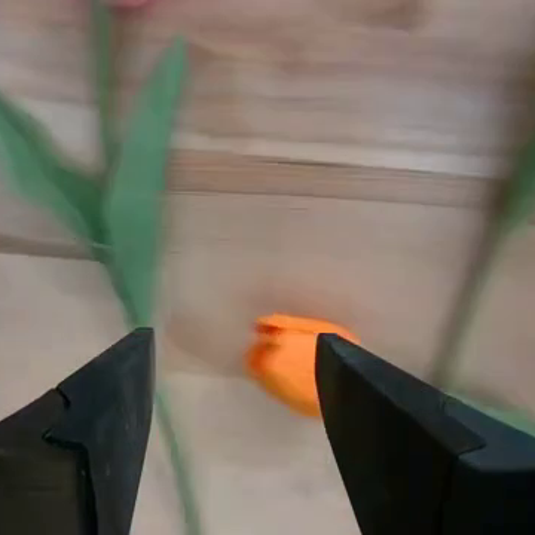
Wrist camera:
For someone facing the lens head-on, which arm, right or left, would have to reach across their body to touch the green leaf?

Left.

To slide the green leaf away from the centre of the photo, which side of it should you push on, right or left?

Right.

